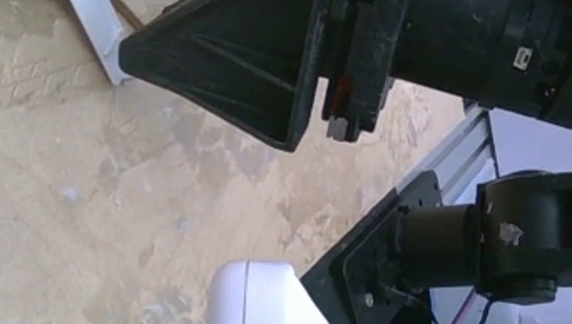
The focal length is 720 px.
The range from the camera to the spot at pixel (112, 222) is 315 mm.
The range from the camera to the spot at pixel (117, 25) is 333 mm.
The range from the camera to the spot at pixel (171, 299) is 340 mm.
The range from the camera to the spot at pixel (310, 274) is 448 mm.
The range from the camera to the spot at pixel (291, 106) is 256 mm.
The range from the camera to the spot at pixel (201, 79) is 272 mm.
